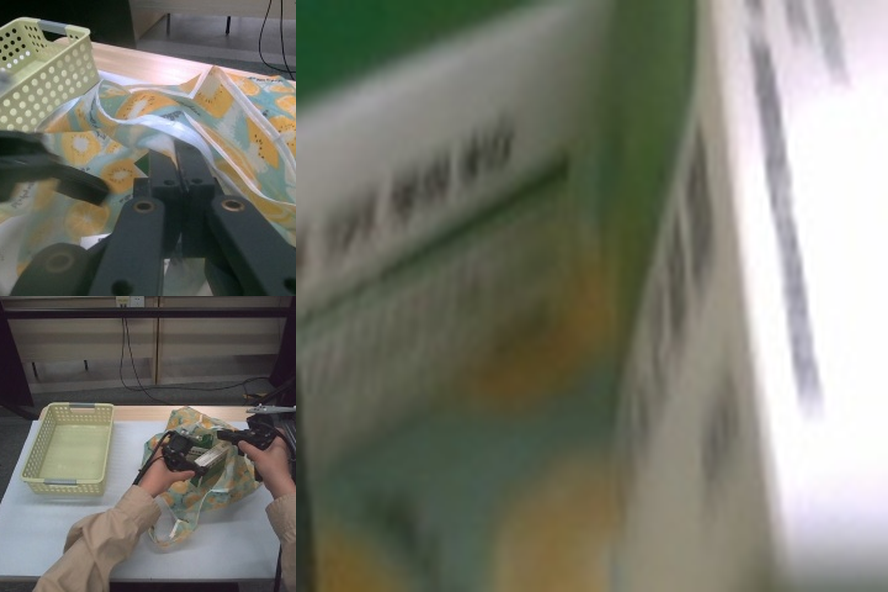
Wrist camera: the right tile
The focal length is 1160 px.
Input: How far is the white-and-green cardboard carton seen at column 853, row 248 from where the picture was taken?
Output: 0.09m
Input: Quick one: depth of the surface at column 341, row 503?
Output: 0.17m
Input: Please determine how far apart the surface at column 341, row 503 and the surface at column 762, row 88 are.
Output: 0.10m
